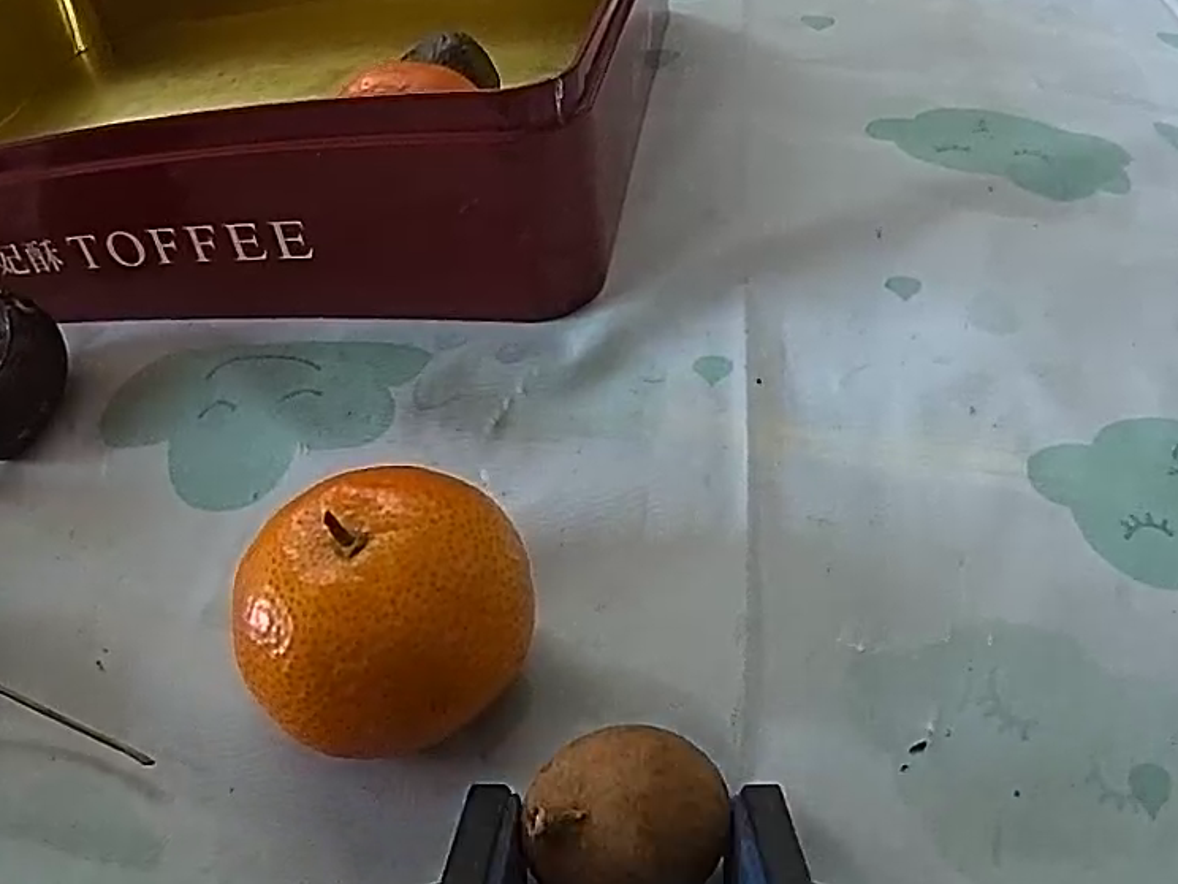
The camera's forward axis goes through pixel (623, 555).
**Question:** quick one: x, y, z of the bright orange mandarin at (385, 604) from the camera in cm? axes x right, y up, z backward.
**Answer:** (-2.9, -0.4, -11.8)

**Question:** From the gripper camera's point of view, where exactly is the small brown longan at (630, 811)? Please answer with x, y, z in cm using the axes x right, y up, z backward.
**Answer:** (0.1, -2.8, -10.9)

